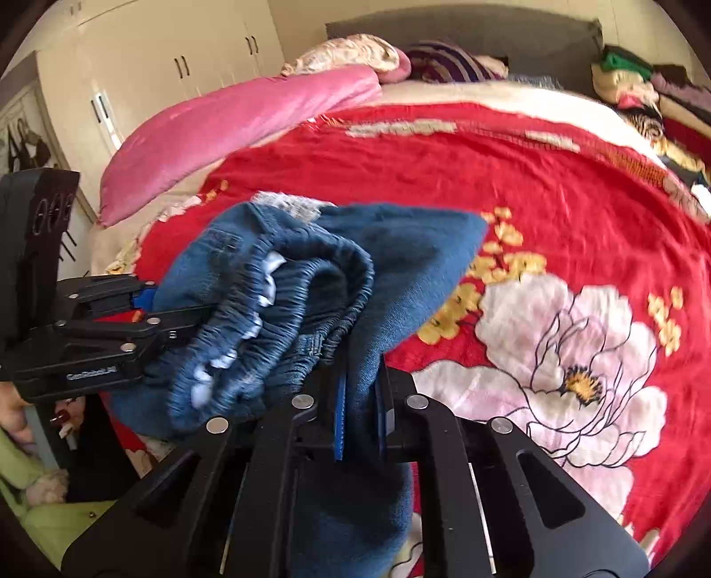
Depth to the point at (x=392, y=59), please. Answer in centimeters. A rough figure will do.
104 centimeters
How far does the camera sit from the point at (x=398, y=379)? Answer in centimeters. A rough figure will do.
9 centimeters
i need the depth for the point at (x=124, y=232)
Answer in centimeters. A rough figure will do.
41 centimeters
